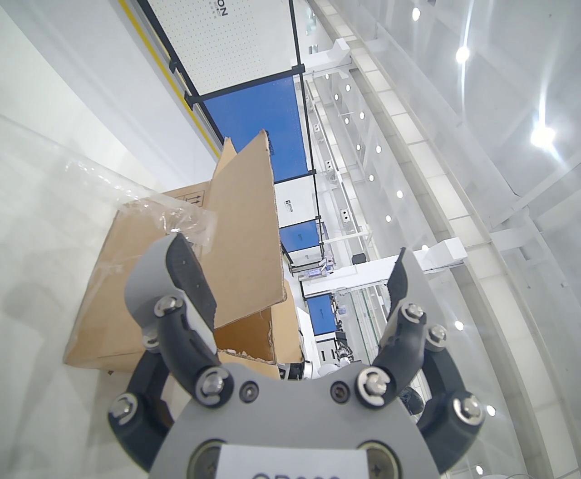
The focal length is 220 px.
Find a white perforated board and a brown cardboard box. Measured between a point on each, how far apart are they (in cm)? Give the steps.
White perforated board: pixel (224, 44), depth ≈ 171.0 cm
Brown cardboard box: pixel (255, 321), depth ≈ 49.8 cm
Offset across the image ≈ 187.9 cm
Depth offset = 171.0 − 49.8 = 121.2 cm
Total distance = √(offset across the image² + depth offset²) = √(187.9² + 121.2²) = 223.6 cm
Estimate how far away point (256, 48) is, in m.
1.779
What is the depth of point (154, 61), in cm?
162.2
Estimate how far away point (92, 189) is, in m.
0.303
